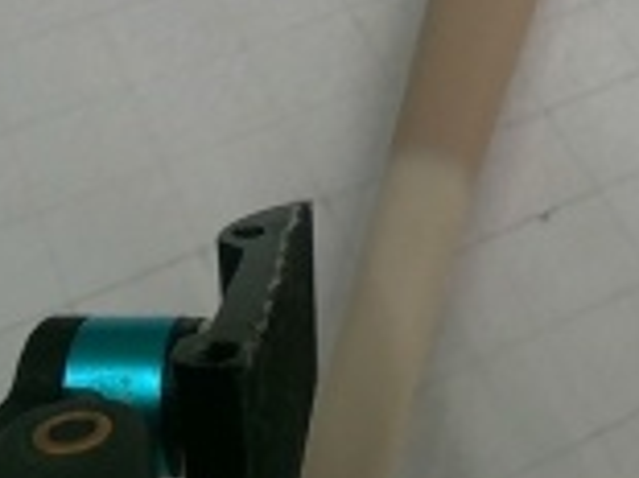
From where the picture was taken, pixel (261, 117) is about 17.2 cm away.
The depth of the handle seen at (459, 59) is 16.7 cm.
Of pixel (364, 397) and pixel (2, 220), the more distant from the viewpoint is pixel (2, 220).
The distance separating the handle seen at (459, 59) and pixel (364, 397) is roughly 6.7 cm.
